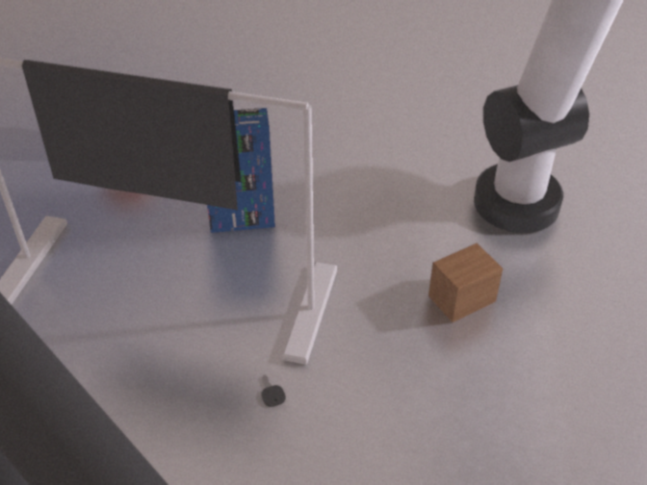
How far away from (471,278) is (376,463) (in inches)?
9.98

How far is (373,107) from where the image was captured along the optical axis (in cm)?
135.9

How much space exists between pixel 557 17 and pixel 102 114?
20.12 inches

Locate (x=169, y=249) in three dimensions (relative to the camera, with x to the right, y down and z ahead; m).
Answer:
(-0.207, 0.010, 1.120)

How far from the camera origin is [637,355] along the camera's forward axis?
0.99 meters

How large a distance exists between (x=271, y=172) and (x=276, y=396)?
0.991ft

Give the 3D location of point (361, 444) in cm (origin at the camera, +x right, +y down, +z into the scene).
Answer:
(4.2, 22.1, 90.2)

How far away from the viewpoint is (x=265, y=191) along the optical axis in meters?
1.10

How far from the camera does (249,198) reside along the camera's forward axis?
3.637ft

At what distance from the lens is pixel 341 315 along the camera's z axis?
103.6cm

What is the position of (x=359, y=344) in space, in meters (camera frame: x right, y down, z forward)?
(0.044, 0.124, 1.002)

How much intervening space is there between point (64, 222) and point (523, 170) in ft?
2.07

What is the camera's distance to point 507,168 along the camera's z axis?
1108 millimetres

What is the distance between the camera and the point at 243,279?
1.08 m

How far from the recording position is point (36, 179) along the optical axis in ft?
4.02

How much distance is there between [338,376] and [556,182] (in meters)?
0.45

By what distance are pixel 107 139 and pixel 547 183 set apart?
59.4 centimetres

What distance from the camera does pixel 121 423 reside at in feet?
3.03
